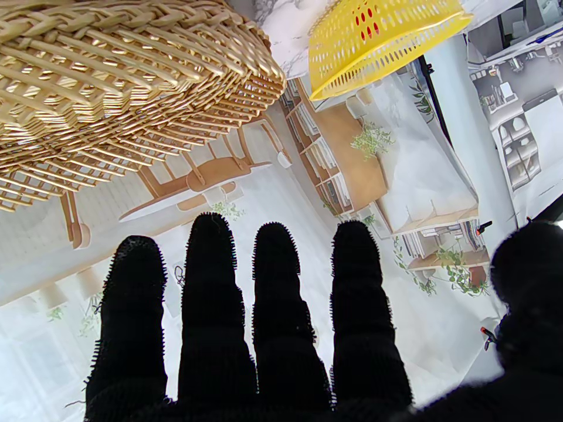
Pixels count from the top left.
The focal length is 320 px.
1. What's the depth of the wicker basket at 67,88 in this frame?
About 15.1 centimetres.
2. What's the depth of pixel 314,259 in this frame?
About 84.0 centimetres.
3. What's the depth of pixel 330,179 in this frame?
About 101.7 centimetres.
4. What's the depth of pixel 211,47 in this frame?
About 19.3 centimetres.
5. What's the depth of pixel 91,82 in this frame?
About 15.3 centimetres.
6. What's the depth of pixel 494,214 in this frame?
About 184.7 centimetres.
